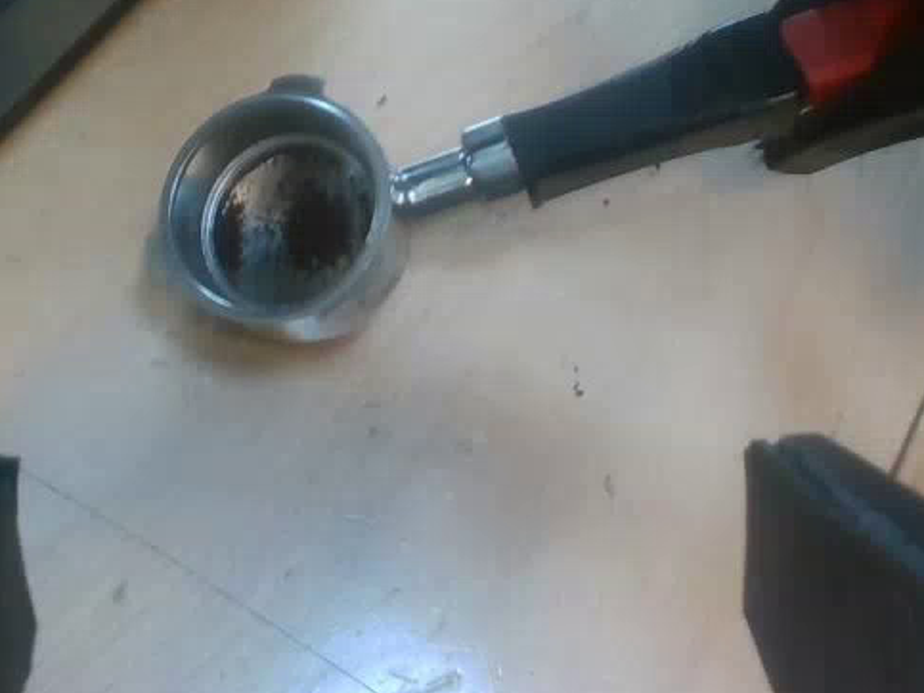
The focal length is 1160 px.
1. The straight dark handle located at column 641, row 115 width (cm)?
2.4 cm
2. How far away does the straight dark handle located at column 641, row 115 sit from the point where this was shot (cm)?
28.7 cm
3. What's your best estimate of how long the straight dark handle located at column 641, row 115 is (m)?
0.069 m
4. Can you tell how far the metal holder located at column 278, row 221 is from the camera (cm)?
31.6 cm
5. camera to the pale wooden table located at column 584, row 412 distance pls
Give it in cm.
31.1 cm
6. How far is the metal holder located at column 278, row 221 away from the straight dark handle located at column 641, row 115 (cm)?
9.9 cm
